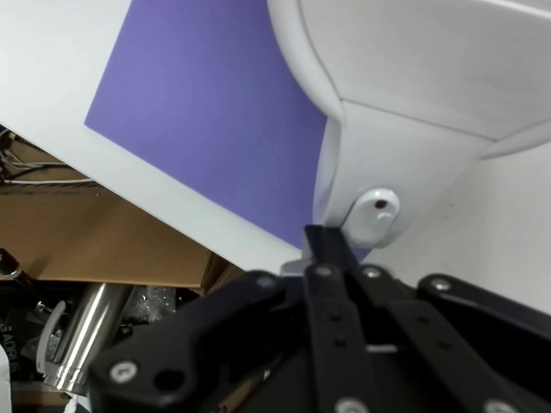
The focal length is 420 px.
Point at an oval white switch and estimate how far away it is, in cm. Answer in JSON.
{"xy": [374, 213], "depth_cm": 16.0}
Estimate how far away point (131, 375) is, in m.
0.084
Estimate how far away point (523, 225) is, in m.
0.332
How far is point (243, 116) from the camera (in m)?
0.321
